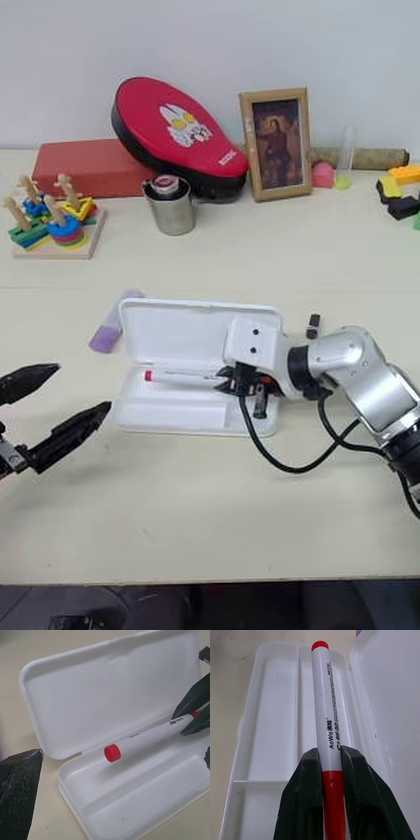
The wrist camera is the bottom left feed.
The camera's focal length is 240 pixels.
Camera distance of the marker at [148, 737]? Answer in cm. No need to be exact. Around 21 centimeters
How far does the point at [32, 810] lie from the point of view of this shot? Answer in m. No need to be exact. Around 0.09 meters
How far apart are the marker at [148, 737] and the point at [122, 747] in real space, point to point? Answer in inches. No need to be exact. Around 1 inch
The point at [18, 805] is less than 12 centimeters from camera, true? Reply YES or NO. YES
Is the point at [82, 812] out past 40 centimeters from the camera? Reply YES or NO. NO
